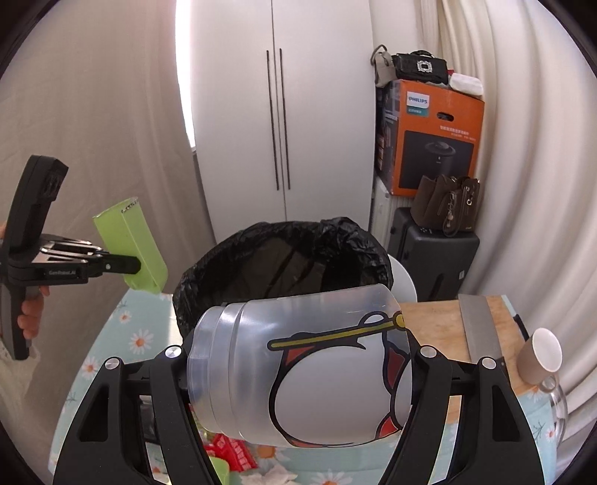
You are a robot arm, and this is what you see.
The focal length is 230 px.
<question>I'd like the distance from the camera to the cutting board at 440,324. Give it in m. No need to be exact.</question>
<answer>Approx. 0.35 meters.</answer>
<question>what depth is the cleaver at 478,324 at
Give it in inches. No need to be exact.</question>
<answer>Approx. 13 inches.</answer>
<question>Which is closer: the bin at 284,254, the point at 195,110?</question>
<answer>The bin at 284,254.</answer>
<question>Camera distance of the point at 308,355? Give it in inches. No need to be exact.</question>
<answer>Approx. 3 inches.</answer>
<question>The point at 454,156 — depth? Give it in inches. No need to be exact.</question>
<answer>Approx. 31 inches.</answer>
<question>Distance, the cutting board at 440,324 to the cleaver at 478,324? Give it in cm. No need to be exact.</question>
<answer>Approx. 9 centimeters.</answer>
